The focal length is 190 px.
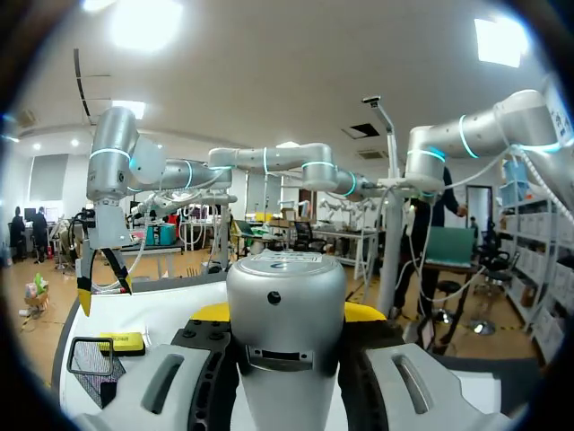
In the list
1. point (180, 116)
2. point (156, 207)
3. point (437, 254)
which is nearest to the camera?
point (437, 254)

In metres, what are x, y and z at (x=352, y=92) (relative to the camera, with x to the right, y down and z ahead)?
(0.766, -1.646, 1.915)

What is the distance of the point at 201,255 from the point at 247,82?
3.59m

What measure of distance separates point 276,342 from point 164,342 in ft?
1.28

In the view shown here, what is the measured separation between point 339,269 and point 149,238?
5.331 feet

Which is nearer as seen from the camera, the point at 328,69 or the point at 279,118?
the point at 328,69

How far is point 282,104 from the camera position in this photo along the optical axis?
7.816ft

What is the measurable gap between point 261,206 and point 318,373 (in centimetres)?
526.1

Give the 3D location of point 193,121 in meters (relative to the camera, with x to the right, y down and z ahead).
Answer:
(-1.778, -1.824, 2.749)

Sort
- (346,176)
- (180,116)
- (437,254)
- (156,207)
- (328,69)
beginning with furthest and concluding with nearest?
(180,116)
(328,69)
(156,207)
(437,254)
(346,176)

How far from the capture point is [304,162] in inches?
27.43

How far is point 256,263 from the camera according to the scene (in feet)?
0.25

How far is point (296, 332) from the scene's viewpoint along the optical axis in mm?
62

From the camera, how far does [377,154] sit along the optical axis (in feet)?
13.25

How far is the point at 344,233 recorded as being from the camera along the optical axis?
3111 millimetres

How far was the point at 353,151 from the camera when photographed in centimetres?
407.9

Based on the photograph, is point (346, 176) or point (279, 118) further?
point (279, 118)

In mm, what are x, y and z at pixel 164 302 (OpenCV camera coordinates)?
(-382, 239, 441)

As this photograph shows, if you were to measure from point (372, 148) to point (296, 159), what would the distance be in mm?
3799

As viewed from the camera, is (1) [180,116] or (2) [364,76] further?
(1) [180,116]

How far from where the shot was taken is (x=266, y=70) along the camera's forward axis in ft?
5.26

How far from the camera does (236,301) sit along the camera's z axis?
0.223 ft

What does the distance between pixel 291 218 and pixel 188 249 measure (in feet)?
9.32
